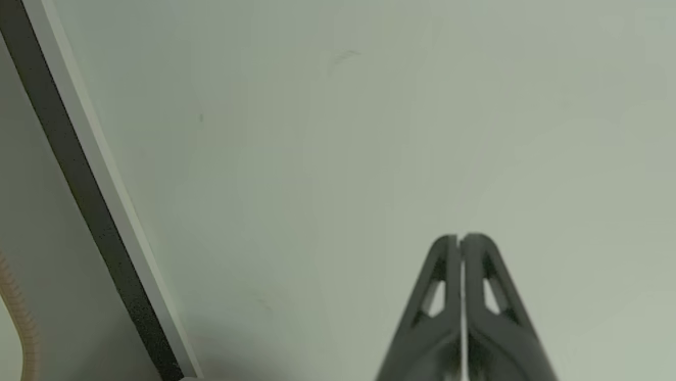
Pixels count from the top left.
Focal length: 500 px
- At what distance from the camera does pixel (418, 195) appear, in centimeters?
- Its depth is about 62.0 centimeters.
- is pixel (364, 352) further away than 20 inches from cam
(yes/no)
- Yes
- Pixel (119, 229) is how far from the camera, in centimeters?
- Close to 73.5 centimeters.
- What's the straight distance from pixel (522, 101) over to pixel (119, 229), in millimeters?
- Estimated: 549 millimeters.
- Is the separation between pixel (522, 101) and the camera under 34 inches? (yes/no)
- Yes
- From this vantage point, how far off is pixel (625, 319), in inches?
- That's 25.5 inches.
